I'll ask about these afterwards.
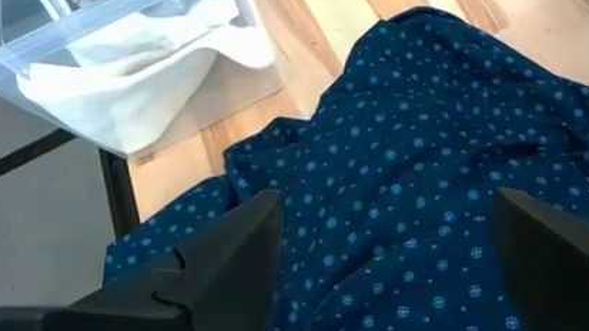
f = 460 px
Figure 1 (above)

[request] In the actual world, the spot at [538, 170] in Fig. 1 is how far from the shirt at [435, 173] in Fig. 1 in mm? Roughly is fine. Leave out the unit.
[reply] 51
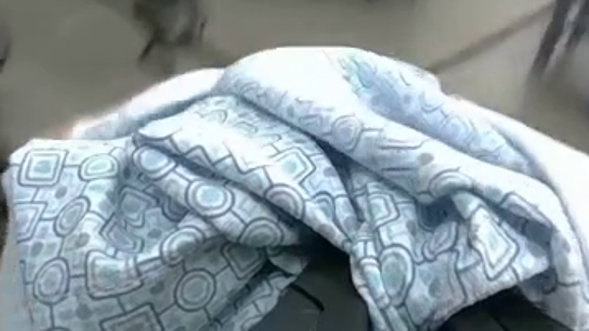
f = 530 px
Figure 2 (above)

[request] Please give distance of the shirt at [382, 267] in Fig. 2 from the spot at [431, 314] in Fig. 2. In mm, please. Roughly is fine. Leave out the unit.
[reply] 12
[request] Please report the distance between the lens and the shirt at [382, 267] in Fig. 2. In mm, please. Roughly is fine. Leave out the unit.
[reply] 81
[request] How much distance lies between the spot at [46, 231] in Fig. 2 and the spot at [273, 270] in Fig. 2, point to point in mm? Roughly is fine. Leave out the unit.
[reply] 42
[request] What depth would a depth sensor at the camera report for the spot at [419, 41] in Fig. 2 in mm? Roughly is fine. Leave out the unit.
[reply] 2915
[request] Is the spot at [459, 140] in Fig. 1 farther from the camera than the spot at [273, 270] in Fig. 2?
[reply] Yes
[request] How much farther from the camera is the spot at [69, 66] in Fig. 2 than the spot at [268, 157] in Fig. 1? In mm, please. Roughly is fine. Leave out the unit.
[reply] 2219
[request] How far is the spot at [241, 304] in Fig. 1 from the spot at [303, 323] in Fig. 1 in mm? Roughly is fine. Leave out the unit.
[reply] 150
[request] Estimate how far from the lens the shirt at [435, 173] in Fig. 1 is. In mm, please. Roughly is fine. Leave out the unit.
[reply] 215
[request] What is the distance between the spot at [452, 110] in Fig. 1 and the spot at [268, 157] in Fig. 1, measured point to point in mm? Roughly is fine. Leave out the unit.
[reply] 113
